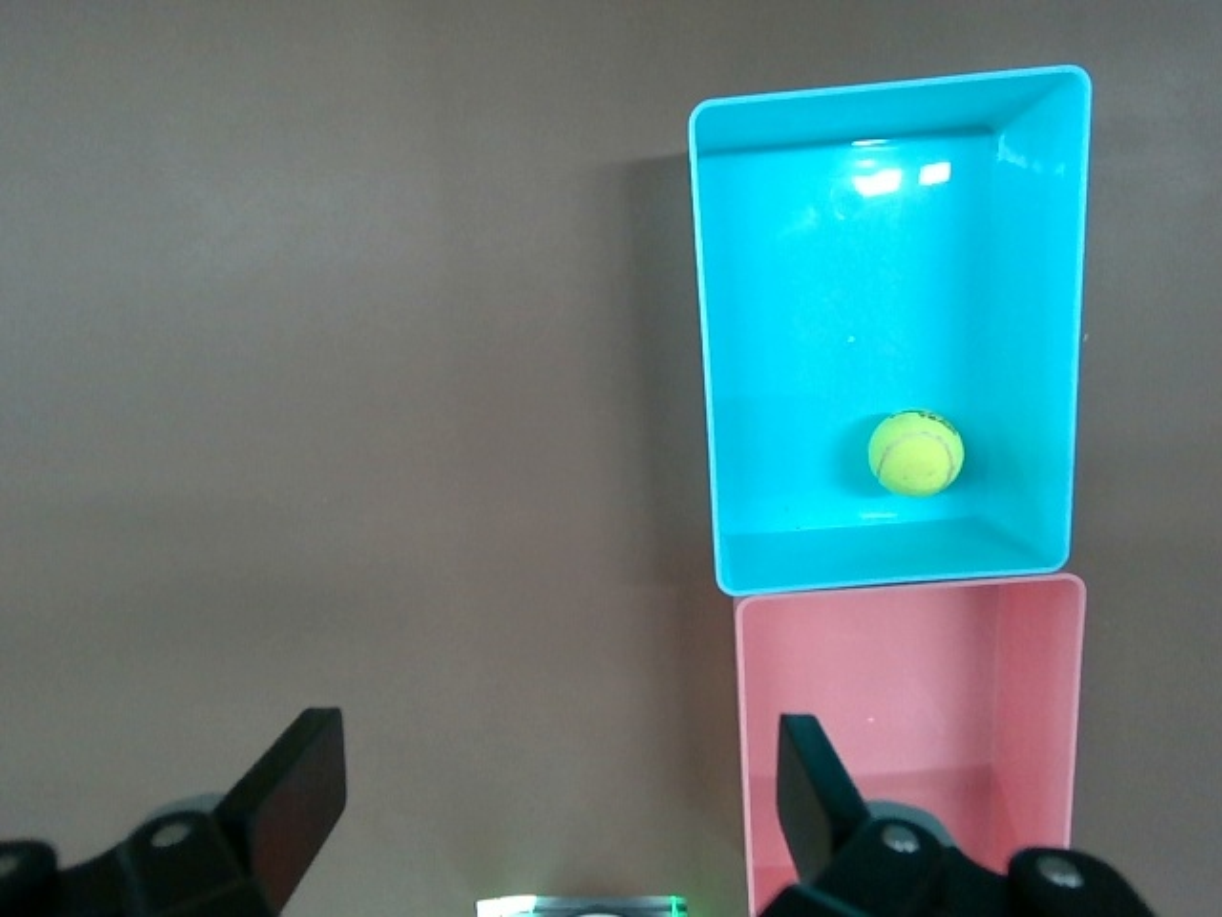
Side to side, the width of the blue bin at pixel [892, 228] is about 0.25 m.
Edge to edge, the tennis ball at pixel [913, 444] spans 0.06 m.
Relative to the camera, the blue bin at pixel [892, 228] sits at a depth of 0.55 m.
The distance from the camera to the tennis ball at pixel [913, 444] is 0.53 m.
